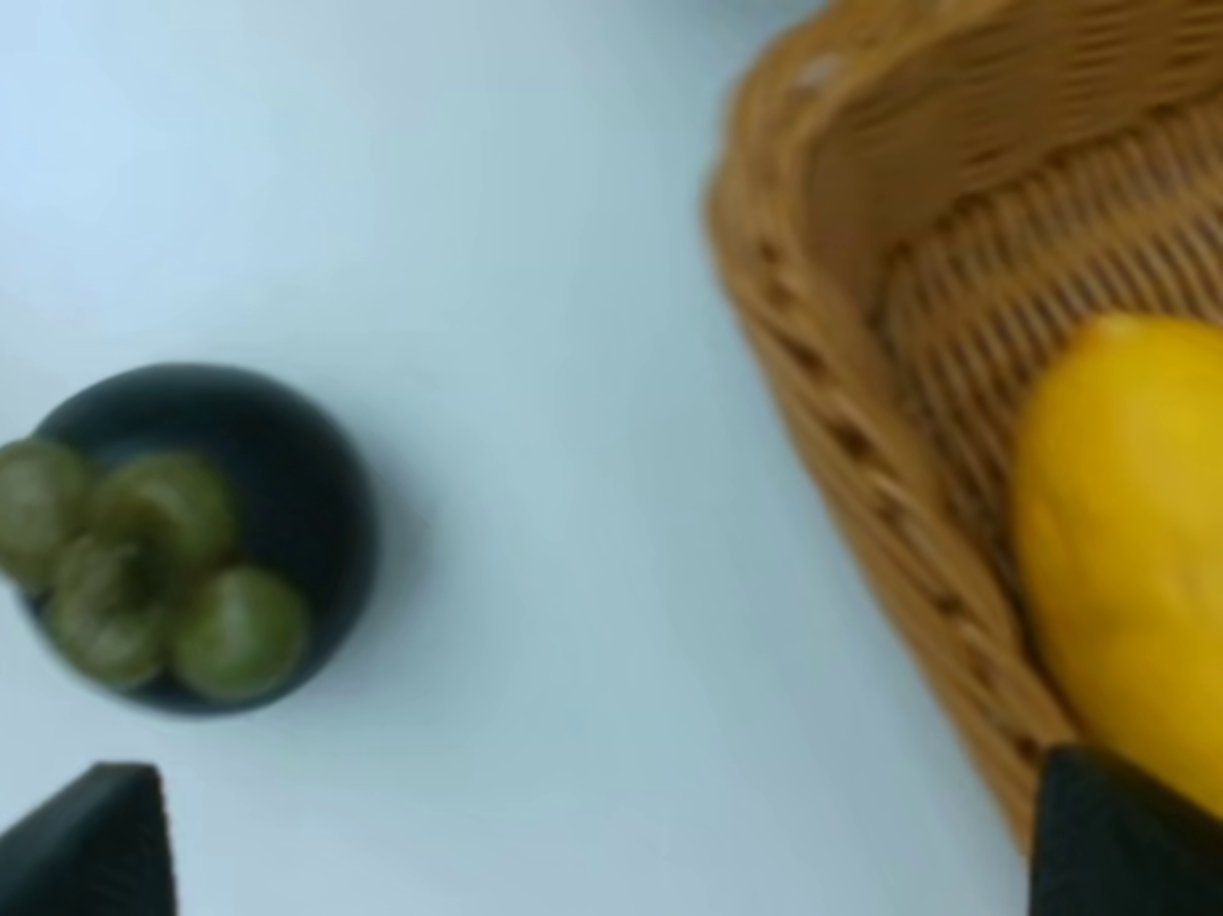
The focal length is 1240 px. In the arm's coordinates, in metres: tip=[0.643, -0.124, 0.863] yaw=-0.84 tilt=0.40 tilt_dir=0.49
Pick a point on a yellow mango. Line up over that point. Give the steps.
Yellow mango: at (1131, 558)
Going straight down, the gripper lands at: (518, 646)
Error right in the picture ≈ 0.102 m
Error up in the picture ≈ 0.020 m
Picture right, in the arm's axes = (cos(yaw), sin(yaw)) = (cos(-0.84), sin(-0.84)) = (0.667, -0.745)
Picture up, in the arm's axes = (-sin(yaw), cos(yaw)) = (0.745, 0.667)
Move = error right · picture right + error up · picture up = 0.102 · (0.667, -0.745) + 0.020 · (0.745, 0.667) = (0.083, -0.063) m
New position = tip + move = (0.643, -0.124) + (0.083, -0.063) = (0.726, -0.187) m
Distance to move = √(0.083² + (-0.063)²) = 0.104 m
Lined up to begin with (within 0.02 m)? 0.104 ≥ 0.02, so no
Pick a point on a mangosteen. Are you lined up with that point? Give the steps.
Mangosteen: at (163, 536)
Going straight down, the gripper lands at: (518, 646)
Error right in the picture ≈ -0.061 m
Error up in the picture ≈ 0.026 m
Picture right, in the arm's axes = (cos(yaw), sin(yaw)) = (cos(-0.84), sin(-0.84)) = (0.667, -0.745)
Picture up, in the arm's axes = (-sin(yaw), cos(yaw)) = (0.745, 0.667)
Move = error right · picture right + error up · picture up = -0.061 · (0.667, -0.745) + 0.026 · (0.745, 0.667) = (-0.021, 0.063) m
New position = tip + move = (0.643, -0.124) + (-0.021, 0.063) = (0.622, -0.061) m
Distance to move = √((-0.021)² + 0.063²) = 0.066 m
Lined up (within 0.02 m)? 0.066 ≥ 0.02, so no
